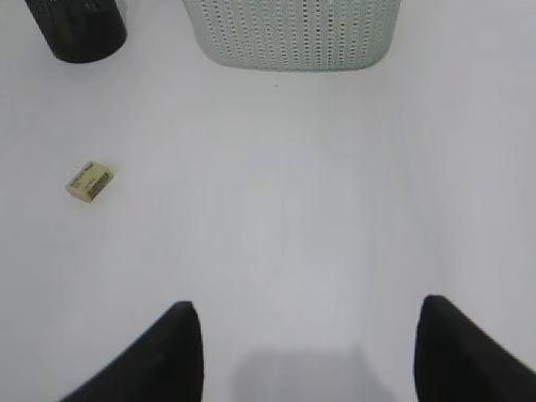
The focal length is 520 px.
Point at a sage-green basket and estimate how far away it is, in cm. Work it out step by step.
Location: (290, 29)
Endpoints: (194, 32), (393, 32)
Apparent size = 393 - 194 = 199 px
Actual size ~ 18.6 cm
Depth = focal length * actual size / apparent size = 520 * 18.6 / 199 = 48.6 cm
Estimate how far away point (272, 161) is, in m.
0.445
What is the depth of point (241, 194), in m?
0.427
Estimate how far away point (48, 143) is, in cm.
47.1
